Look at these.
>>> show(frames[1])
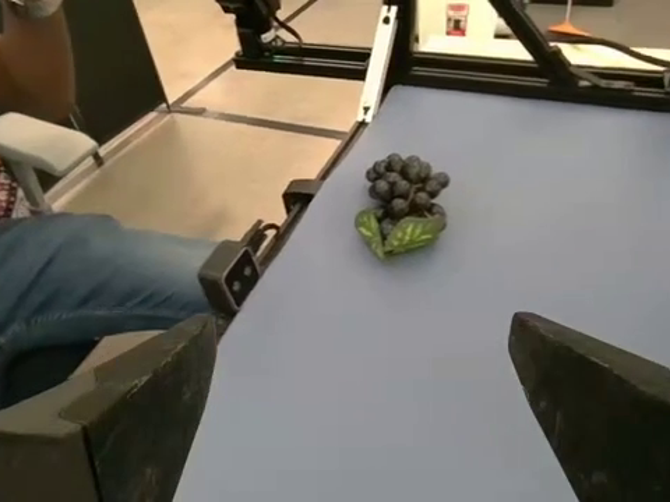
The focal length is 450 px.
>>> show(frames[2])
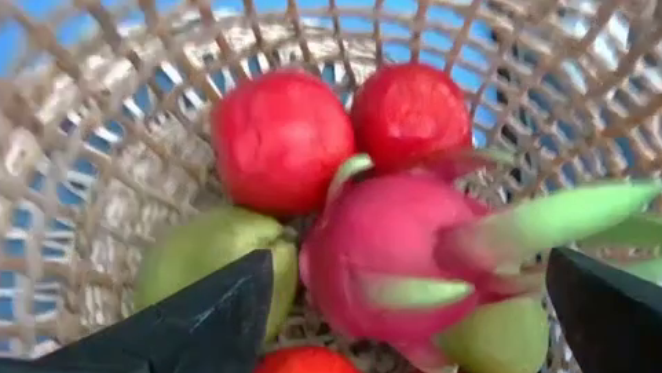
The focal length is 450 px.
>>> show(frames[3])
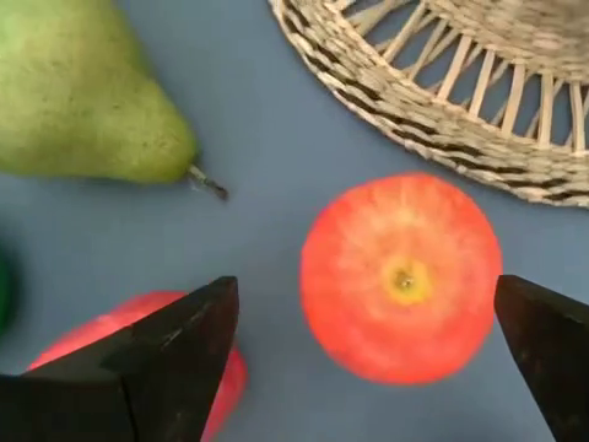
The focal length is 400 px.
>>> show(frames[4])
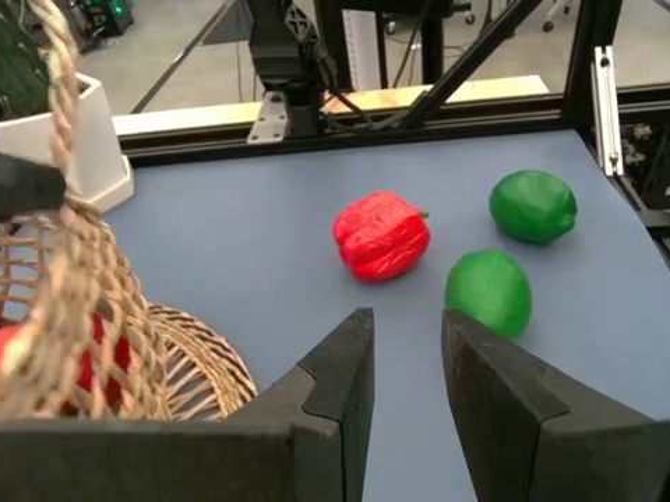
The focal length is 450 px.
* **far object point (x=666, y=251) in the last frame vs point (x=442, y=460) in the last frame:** Point (x=666, y=251) in the last frame.
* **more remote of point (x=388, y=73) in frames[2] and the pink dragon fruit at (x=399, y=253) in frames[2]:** Point (x=388, y=73) in frames[2].
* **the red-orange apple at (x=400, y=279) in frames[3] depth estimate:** 125 millimeters.
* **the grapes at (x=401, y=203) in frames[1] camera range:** 399 millimeters.
